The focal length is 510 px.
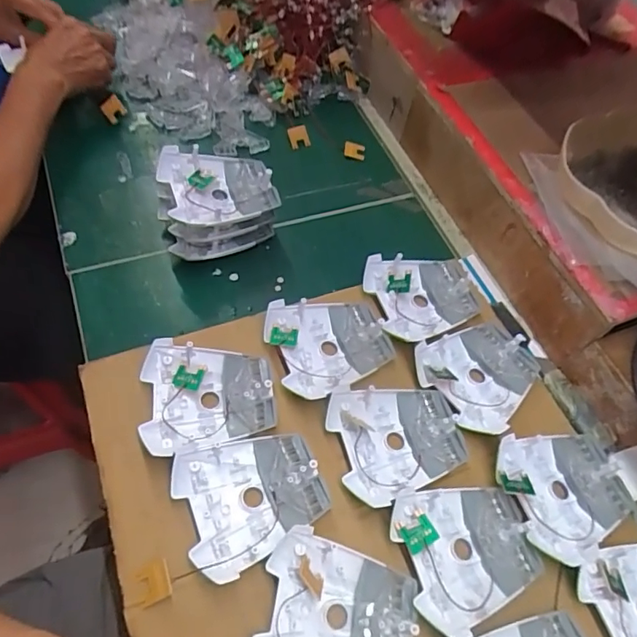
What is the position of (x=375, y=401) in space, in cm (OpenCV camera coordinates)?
(5.0, 7.3, 44.5)

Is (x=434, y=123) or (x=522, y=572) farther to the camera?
(x=434, y=123)

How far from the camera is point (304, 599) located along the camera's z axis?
0.365m

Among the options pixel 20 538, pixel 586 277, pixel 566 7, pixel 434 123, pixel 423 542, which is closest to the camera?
pixel 423 542

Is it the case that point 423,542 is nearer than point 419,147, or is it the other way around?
point 423,542

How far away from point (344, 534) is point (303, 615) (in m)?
0.064

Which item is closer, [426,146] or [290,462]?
[290,462]

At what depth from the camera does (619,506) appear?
42.6 cm

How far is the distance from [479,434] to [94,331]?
0.362m

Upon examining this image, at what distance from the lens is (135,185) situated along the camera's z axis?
568 mm

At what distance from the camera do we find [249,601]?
36.1 centimetres

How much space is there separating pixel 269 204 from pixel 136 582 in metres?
0.344

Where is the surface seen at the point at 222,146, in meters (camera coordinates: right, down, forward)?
(-0.114, -0.205, 0.605)

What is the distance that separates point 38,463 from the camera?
106.4cm

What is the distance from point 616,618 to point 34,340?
0.753 m

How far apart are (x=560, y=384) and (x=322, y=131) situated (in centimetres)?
40.8

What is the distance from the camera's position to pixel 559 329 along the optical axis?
1.625ft

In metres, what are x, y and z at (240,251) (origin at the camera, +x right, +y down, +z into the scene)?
(-0.081, -0.070, 0.529)

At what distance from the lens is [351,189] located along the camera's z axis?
0.608 m

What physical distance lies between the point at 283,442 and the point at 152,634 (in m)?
0.159

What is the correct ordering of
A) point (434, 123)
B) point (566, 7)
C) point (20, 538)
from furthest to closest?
point (20, 538)
point (566, 7)
point (434, 123)

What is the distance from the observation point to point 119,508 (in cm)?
38.9

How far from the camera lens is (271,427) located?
16.76 inches
